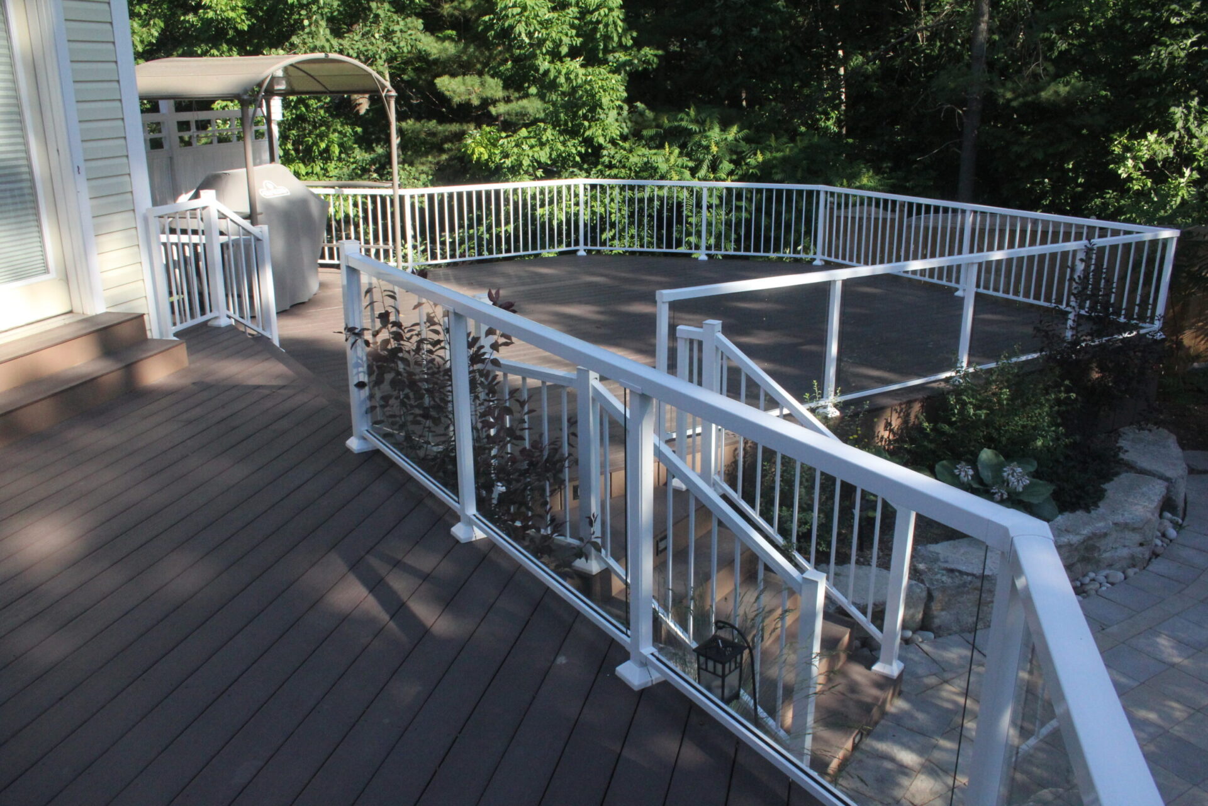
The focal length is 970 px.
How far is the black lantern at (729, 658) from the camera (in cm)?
255.1
